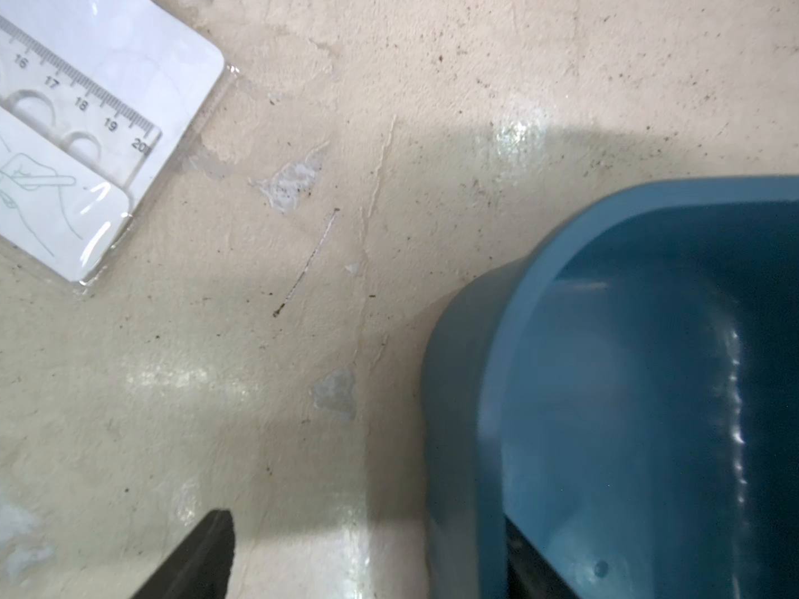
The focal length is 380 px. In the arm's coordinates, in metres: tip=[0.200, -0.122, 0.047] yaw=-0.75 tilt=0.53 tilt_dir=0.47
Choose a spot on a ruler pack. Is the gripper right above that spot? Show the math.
Ruler pack: pixel (32, 99)
Where the gripper would land: (345, 477)
Gap right in the image ≈ -0.090 m
Gap up in the image ≈ 0.109 m
Image right, in the arm's axes = (cos(yaw), sin(yaw)) = (cos(-0.75), sin(-0.75)) = (0.732, -0.682)
Image up, in the arm's axes = (-sin(yaw), cos(yaw)) = (0.682, 0.732)
Move = gap right · image right + gap up · image up = -0.090 · (0.732, -0.682) + 0.109 · (0.682, 0.732) = (0.008, 0.141) m
Target = tip + move = (0.200, -0.122) + (0.008, 0.141) = (0.208, 0.019) m
Length of the move = √(0.008² + 0.141²) = 0.141 m
Lined up (within 0.02 m)? 0.141 ≥ 0.02, so no
